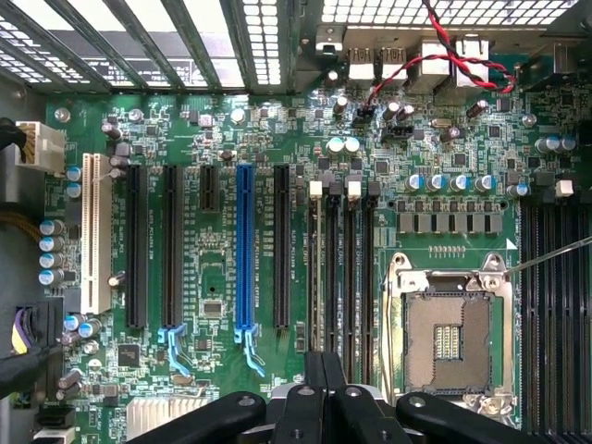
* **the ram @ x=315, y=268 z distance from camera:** 20.7 cm
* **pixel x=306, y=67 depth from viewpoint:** 20.8 cm
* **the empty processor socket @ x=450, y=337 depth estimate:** 21.0 cm
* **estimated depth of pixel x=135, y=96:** 20.9 cm
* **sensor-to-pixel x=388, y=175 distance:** 21.2 cm
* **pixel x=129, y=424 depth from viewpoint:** 20.2 cm
